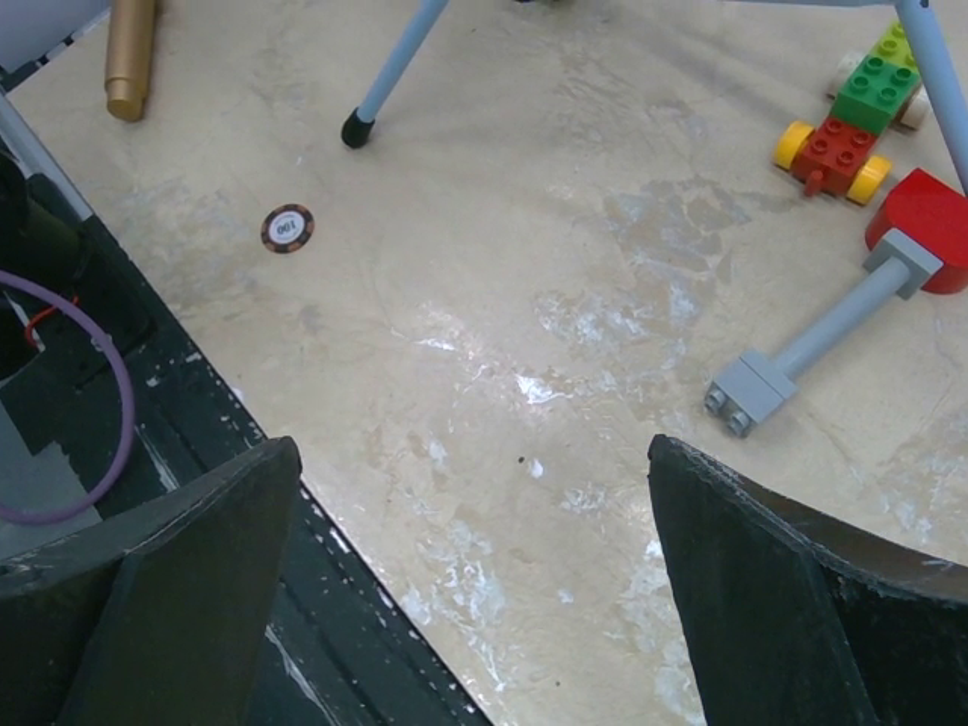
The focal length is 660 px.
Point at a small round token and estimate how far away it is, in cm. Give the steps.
Pixel: (291, 223)
Edges: (262, 229), (312, 229)
Size in the image = 312 - 262 = 50 px
Physical size: about 3.7 cm
Depth = focal length * physical size / size in the image = 660 * 3.7 / 50 = 48.8 cm
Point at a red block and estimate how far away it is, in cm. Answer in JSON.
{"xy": [964, 235], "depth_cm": 34.4}
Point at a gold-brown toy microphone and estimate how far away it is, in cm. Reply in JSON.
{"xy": [130, 34], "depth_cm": 54.2}
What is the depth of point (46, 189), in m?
0.52
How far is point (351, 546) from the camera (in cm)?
37.9
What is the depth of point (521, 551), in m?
0.36
